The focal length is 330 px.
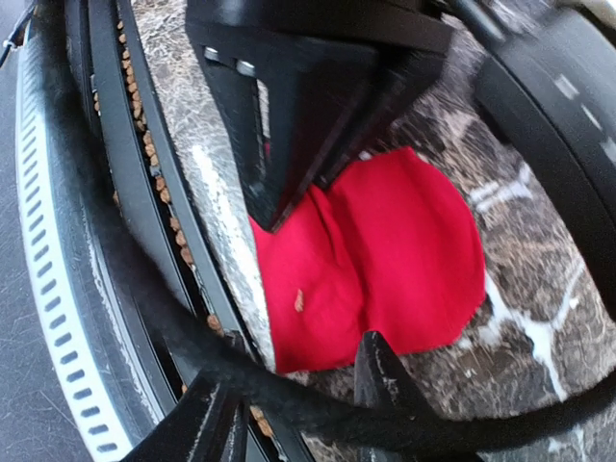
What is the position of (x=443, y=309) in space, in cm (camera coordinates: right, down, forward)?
(5.5, 3.0, 11.5)

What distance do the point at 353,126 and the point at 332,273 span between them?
48 mm

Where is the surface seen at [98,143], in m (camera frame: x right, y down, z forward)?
(-0.119, -0.052, 0.167)

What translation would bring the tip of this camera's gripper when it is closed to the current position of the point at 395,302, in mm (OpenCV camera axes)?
(36, -3, 40)

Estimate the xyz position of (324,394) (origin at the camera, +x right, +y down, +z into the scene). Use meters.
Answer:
(0.011, 0.067, 0.124)

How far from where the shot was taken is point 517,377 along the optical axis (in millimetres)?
111

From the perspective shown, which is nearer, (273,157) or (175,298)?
(273,157)

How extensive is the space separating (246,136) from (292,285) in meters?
0.051

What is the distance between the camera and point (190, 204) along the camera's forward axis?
0.488 ft

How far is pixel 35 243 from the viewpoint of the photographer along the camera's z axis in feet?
0.530

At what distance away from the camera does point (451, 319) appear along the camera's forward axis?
0.374 ft

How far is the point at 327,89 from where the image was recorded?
0.063 meters

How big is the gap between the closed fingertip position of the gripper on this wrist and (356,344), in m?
0.035

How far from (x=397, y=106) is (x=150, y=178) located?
12.8 cm

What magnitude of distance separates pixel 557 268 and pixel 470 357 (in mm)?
57

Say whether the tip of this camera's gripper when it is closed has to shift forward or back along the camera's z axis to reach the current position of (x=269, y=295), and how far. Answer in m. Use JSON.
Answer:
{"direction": "forward", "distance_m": 0.026}

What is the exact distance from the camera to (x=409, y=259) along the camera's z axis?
0.122 meters

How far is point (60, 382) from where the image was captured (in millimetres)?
144

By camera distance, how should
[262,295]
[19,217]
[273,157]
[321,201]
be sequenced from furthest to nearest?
1. [19,217]
2. [262,295]
3. [321,201]
4. [273,157]

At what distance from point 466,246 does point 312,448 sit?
0.105 m

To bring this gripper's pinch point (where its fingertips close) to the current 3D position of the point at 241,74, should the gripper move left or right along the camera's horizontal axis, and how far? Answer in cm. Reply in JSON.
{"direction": "left", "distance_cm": 1.9}

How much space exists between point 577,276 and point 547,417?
0.216 feet

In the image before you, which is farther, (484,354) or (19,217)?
(19,217)

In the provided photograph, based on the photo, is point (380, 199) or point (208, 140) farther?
point (208, 140)

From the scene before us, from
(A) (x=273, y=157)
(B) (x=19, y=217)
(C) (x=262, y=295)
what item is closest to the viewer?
(A) (x=273, y=157)

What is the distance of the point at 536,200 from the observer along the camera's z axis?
121mm

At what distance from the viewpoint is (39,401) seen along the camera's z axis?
14.5cm
